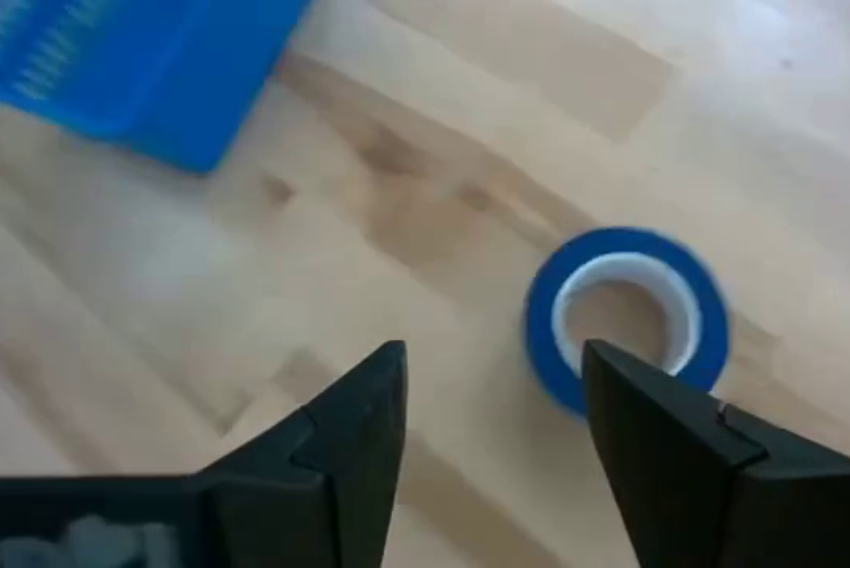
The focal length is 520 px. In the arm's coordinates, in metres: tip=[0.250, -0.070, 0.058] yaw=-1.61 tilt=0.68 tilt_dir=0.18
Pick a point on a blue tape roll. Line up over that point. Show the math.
Blue tape roll: pixel (626, 321)
Spot straight below the gripper: (525, 398)
Offset right in the image ≈ 0.037 m
Offset up in the image ≈ 0.027 m
Image right, in the arm's axes = (cos(yaw), sin(yaw)) = (cos(-1.61), sin(-1.61)) = (-0.039, -0.999)
Image up, in the arm's axes = (-sin(yaw), cos(yaw)) = (0.999, -0.039)
Move = offset right × image right + offset up × image up = 0.037 × (-0.039, -0.999) + 0.027 × (0.999, -0.039) = (0.026, -0.038) m
New position = tip + move = (0.250, -0.070) + (0.026, -0.038) = (0.276, -0.108) m
Distance to move = √(0.026² + (-0.038)²) = 0.046 m
Lined up to begin with (within 0.02 m)? 0.046 ≥ 0.02, so no
